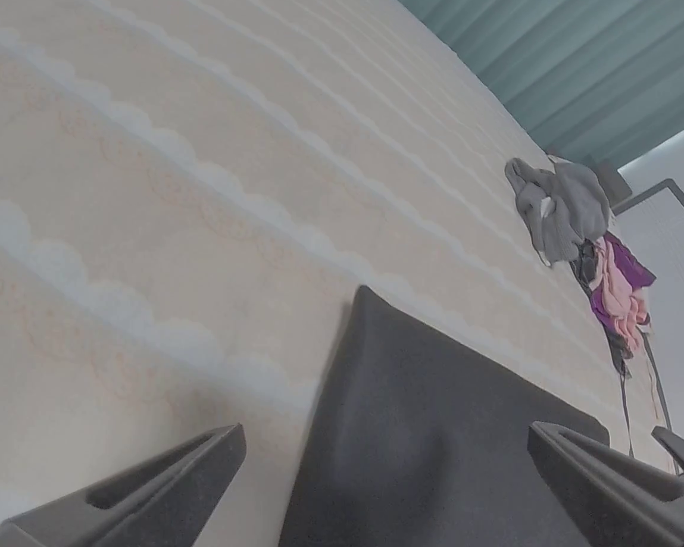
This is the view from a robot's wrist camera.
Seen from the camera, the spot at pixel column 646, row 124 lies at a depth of 39.9in.
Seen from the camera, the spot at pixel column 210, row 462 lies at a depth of 2.9in.
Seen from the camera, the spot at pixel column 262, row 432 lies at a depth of 4.2in.
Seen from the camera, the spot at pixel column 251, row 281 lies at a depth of 5.2in.
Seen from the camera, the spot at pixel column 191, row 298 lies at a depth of 4.6in.
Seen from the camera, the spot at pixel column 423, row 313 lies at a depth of 7.3in.
